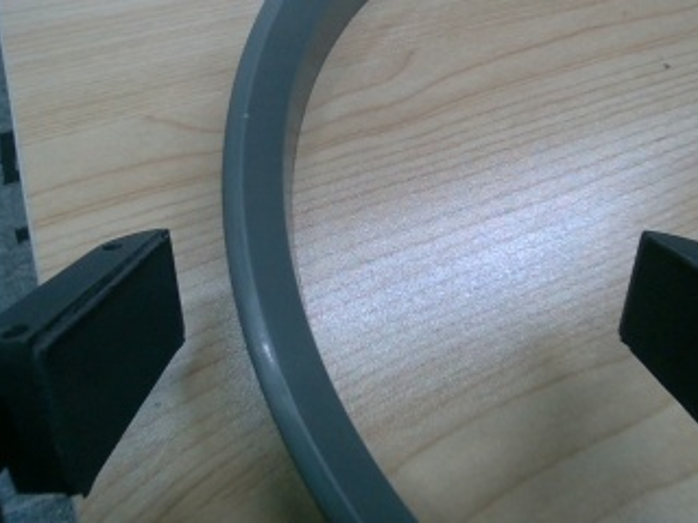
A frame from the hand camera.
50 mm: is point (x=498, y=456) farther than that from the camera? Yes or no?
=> Yes.
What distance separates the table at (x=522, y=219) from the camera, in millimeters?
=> 120 mm.
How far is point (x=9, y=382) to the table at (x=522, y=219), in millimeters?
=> 108 mm.
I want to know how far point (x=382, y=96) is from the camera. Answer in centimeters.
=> 13.2 cm.
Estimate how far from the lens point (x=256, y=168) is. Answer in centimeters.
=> 10.0 cm.
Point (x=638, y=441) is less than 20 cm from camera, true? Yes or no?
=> Yes.
